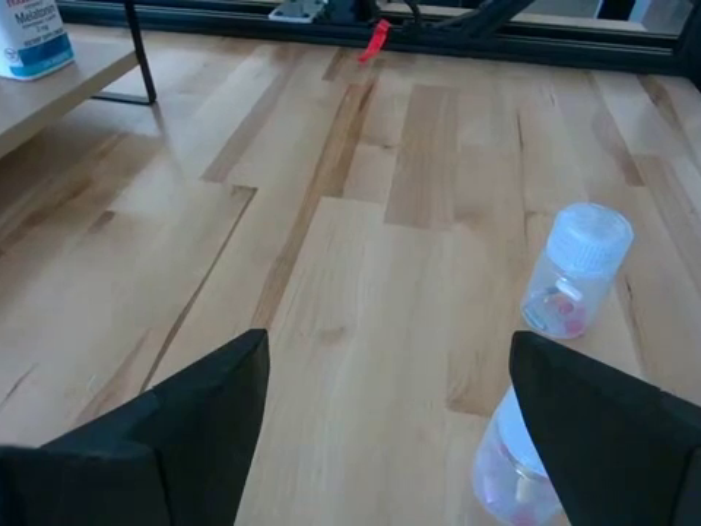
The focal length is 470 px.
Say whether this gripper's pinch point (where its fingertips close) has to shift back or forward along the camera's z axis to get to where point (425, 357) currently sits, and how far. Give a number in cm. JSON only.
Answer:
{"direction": "forward", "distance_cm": 16.3}

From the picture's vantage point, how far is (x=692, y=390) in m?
0.26

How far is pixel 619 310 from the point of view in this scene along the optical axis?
307 millimetres

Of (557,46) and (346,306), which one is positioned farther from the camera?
(557,46)

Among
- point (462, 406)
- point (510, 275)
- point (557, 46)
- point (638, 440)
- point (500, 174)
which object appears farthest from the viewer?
point (557, 46)

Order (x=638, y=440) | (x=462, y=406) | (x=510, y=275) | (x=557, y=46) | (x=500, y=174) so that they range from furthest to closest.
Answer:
1. (x=557, y=46)
2. (x=500, y=174)
3. (x=510, y=275)
4. (x=462, y=406)
5. (x=638, y=440)

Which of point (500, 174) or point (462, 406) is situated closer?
point (462, 406)

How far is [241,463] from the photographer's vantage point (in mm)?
87

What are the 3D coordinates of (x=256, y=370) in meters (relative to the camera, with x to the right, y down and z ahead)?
(-0.019, 0.021, 0.094)

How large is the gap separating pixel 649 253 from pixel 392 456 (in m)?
0.26

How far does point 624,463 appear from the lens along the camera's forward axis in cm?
6.9

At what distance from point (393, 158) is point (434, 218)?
0.09 meters

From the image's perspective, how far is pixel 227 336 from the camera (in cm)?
27.2

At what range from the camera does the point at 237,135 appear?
44.3 centimetres

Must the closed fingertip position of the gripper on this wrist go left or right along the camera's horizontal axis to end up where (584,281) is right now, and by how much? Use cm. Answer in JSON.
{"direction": "right", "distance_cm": 10.9}

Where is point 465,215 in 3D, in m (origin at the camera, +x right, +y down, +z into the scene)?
(0.090, -0.037, 0.374)

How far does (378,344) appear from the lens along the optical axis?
277mm

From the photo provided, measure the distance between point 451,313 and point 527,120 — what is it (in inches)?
11.44

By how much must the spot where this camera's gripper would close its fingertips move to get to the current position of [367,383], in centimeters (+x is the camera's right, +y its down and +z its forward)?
(-0.1, 4.6, 14.8)

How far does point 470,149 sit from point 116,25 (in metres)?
0.48

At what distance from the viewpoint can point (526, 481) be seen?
0.18 meters

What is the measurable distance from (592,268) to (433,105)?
0.33 meters

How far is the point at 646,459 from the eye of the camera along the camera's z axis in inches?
2.53

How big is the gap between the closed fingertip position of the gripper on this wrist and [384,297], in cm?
19.3

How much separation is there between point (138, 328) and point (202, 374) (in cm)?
21.7

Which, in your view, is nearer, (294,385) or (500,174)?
(294,385)

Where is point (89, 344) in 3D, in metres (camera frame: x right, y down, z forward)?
(-0.146, 0.045, 0.262)
